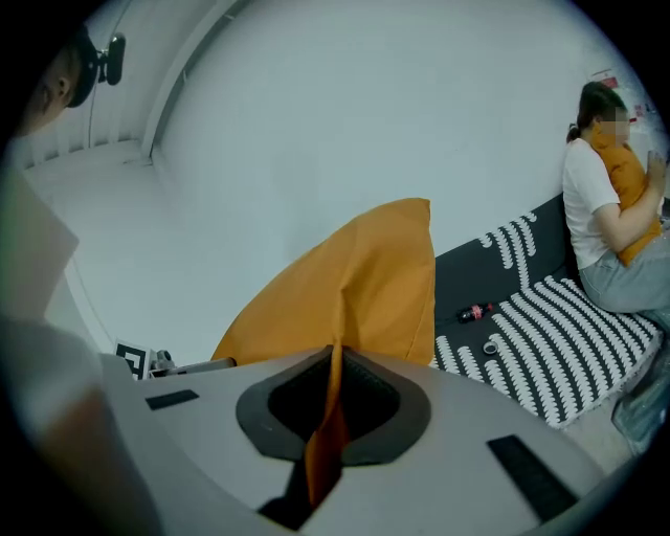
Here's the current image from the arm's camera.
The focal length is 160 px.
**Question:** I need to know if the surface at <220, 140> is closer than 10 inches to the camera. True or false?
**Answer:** False.

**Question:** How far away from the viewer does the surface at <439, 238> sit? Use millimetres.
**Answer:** ~609 millimetres.

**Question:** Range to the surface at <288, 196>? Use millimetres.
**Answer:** ~738 millimetres.

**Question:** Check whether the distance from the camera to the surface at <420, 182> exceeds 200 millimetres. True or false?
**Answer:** True.

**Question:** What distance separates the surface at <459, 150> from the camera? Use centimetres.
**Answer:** ~43 centimetres.

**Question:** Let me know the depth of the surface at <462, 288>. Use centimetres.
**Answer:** ~60 centimetres.

